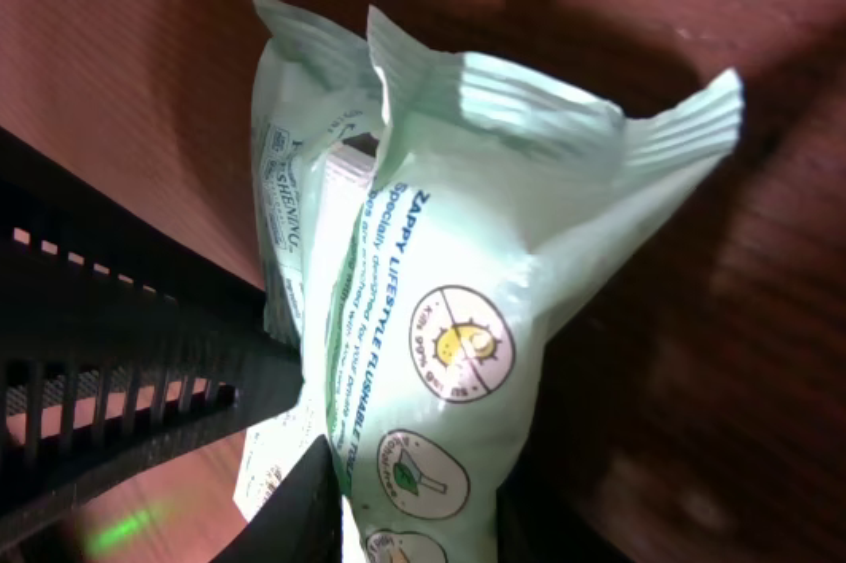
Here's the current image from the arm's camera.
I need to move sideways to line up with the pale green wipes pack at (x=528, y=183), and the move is 0.7in to the right.
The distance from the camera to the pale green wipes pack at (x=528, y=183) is 2.9in.
